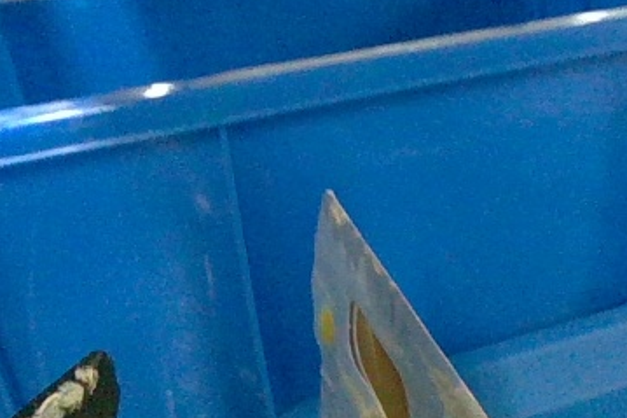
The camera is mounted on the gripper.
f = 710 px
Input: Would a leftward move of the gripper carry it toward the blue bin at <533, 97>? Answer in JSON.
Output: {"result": false}
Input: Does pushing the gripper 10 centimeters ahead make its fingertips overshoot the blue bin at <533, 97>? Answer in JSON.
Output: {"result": false}
